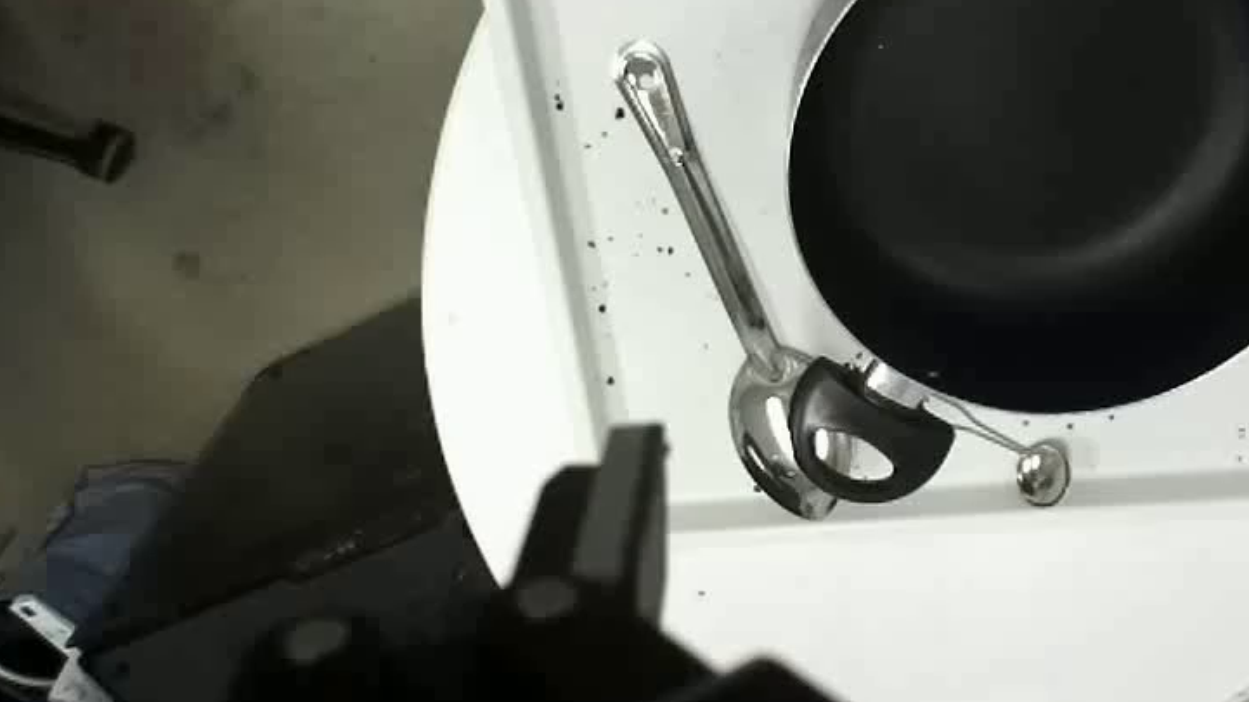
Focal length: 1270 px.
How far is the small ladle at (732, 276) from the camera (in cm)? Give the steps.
Actual size: about 28.2 cm
Edges: (657, 47), (812, 518)
Apparent size = sqrt((812 - 657)^2 + (518 - 47)^2) = 496 px
Depth = focal length * actual size / apparent size = 1270 * 28.2 / 496 = 72.2 cm
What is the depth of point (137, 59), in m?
1.486
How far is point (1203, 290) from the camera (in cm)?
64.7
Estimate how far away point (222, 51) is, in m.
1.475
